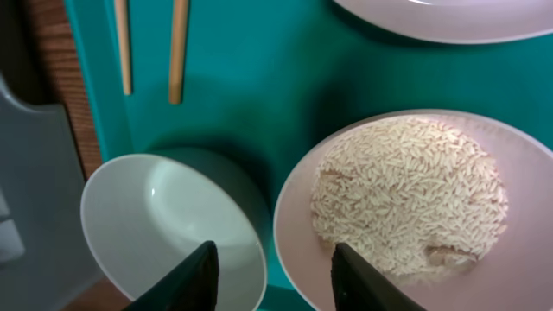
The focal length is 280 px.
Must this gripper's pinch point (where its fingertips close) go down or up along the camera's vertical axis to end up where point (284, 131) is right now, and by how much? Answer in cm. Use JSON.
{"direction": "up", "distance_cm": 4.8}

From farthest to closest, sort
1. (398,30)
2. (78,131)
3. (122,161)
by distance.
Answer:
1. (78,131)
2. (122,161)
3. (398,30)

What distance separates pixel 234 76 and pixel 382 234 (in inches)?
4.84

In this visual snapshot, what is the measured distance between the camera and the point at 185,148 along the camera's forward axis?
0.187 metres

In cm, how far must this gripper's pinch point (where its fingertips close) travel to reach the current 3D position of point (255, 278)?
8.6

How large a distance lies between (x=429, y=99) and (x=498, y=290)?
0.099 meters

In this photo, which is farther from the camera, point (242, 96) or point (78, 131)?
point (78, 131)

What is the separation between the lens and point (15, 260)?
18.9 cm

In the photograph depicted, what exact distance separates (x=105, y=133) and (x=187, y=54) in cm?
8.0

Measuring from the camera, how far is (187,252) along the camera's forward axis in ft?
0.699

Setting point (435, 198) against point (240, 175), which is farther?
point (240, 175)

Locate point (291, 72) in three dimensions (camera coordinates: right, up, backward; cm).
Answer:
(1.0, 4.5, -15.5)

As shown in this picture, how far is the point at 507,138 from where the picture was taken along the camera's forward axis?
109 millimetres

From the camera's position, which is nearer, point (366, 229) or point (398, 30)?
point (398, 30)

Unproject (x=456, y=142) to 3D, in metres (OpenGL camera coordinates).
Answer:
(0.087, 0.005, -0.133)

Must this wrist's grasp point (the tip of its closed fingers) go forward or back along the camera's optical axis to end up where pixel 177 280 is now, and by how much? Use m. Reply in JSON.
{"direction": "back", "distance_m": 0.028}

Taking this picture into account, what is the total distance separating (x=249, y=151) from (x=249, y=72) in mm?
48

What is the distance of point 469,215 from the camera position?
0.141 m

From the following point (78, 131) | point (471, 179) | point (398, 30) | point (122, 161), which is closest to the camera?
point (398, 30)

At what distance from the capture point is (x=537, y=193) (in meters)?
0.117

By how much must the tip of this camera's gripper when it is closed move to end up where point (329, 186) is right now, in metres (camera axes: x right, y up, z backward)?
(0.032, 0.017, -0.065)

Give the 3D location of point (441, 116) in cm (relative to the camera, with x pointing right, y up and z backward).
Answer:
(7.2, 1.6, -12.0)

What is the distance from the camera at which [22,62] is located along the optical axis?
189mm

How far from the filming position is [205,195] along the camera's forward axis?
192 millimetres

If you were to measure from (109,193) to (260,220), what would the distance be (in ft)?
0.323

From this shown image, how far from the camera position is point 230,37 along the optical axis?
157 millimetres

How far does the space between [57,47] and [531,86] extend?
281 mm
